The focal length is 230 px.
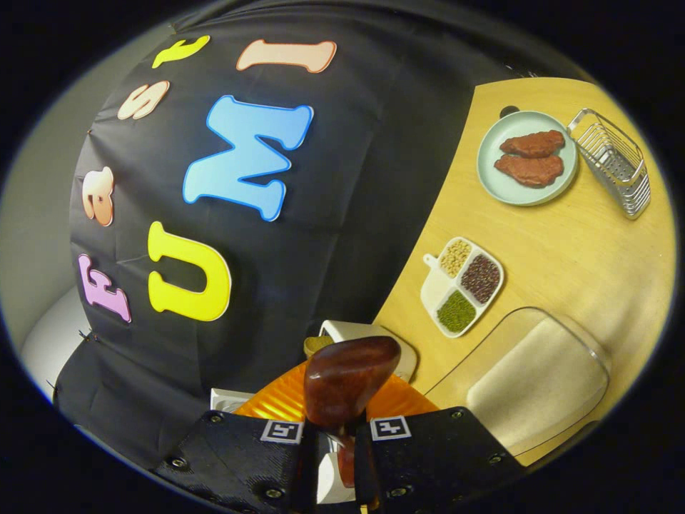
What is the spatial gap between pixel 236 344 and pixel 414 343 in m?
0.577

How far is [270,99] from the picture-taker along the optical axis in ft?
1.486

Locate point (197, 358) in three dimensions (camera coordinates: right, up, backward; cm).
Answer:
(-55.0, -43.9, -67.6)

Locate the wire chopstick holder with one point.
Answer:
[614,164]

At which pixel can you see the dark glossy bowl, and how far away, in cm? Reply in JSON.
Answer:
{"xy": [343, 378], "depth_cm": 6.3}

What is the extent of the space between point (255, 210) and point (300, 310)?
34.7cm

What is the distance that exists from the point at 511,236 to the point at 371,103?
491 mm

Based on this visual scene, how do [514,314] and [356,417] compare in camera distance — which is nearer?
[356,417]

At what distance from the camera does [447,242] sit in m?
0.444

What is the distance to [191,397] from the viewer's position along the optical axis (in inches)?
27.65

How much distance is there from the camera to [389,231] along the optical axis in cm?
60.9

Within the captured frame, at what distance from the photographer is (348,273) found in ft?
2.094

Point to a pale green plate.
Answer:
[528,157]

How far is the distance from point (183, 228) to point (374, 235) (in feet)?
1.767

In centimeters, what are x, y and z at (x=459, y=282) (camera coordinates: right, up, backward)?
(20.8, -5.0, -37.1)

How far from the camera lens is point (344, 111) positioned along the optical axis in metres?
0.484

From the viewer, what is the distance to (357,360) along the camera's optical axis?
6.6 cm

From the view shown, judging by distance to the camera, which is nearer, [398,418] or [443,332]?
[398,418]

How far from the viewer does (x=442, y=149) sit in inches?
20.93

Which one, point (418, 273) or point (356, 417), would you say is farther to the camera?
point (418, 273)
